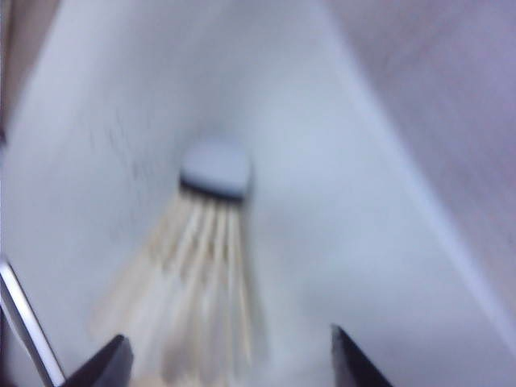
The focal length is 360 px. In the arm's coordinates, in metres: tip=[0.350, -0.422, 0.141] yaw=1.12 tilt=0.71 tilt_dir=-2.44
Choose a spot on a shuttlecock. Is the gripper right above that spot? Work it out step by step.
Shuttlecock: pixel (178, 301)
Where the gripper would land: (334, 268)
Error right in the image ≈ -0.082 m
Error up in the image ≈ -0.041 m
Image right, in the arm's axes = (cos(yaw), sin(yaw)) = (cos(1.12), sin(1.12)) = (0.436, 0.900)
Image up, in the arm's axes = (-sin(yaw), cos(yaw)) = (-0.900, 0.436)
Move = error right · image right + error up · image up = -0.082 · (0.436, 0.900) + (-0.041) · (-0.900, 0.436) = (0.001, -0.092) m
Goal = tip + move = (0.350, -0.422) + (0.001, -0.092) = (0.351, -0.514) m
Length of the move = √(0.001² + (-0.092)²) = 0.092 m
Lined up (within 0.02 m)? 0.092 ≥ 0.02, so no
